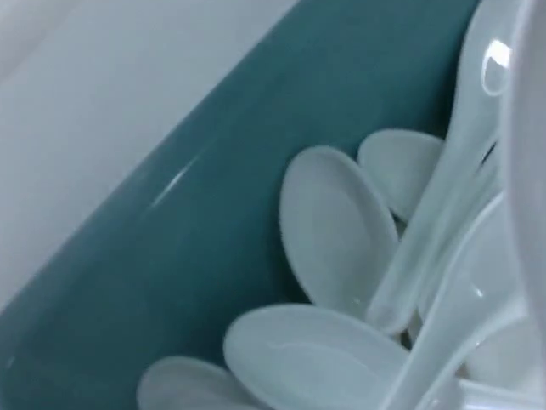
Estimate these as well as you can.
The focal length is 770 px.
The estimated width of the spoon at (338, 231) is 43 mm.
